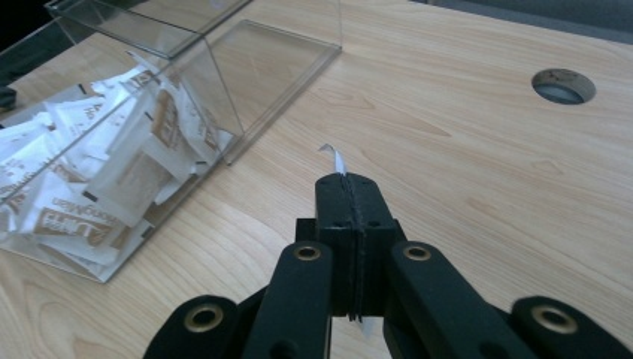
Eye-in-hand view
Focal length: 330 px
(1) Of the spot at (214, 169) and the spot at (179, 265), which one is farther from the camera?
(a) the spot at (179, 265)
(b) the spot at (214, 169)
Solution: (b) the spot at (214, 169)
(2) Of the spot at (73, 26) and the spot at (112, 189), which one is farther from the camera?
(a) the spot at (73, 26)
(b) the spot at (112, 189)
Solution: (a) the spot at (73, 26)
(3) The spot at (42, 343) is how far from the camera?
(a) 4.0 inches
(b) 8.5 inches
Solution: (b) 8.5 inches
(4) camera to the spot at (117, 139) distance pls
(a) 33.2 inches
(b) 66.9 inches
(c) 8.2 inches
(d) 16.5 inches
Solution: (c) 8.2 inches
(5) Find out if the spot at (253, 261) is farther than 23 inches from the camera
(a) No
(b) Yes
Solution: (a) No
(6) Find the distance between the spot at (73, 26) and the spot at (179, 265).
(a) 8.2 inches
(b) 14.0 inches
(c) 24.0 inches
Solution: (a) 8.2 inches
